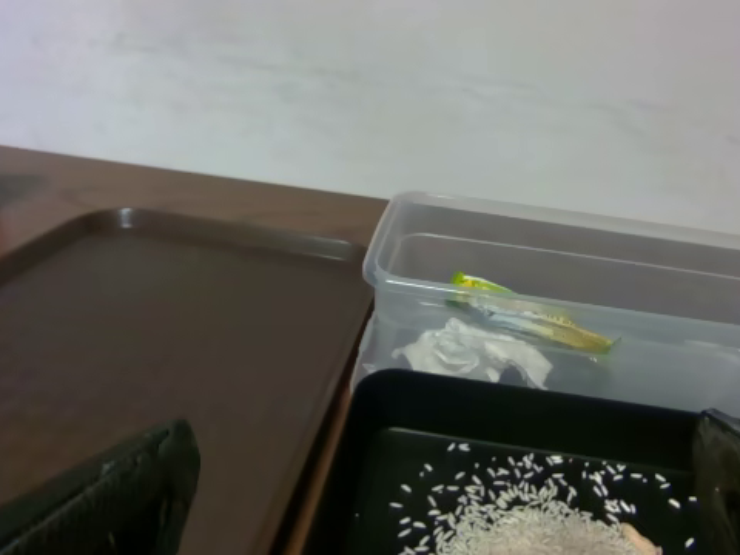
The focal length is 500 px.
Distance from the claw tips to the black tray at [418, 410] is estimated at 0.22 m.
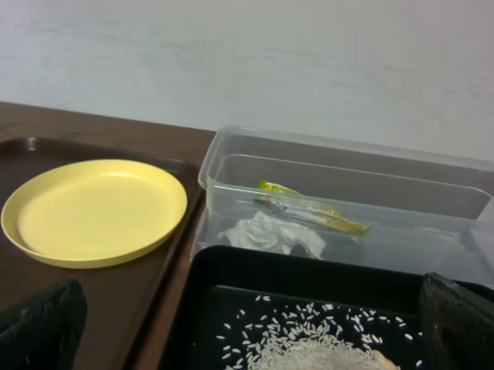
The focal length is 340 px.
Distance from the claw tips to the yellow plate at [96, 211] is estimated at 0.33 m.
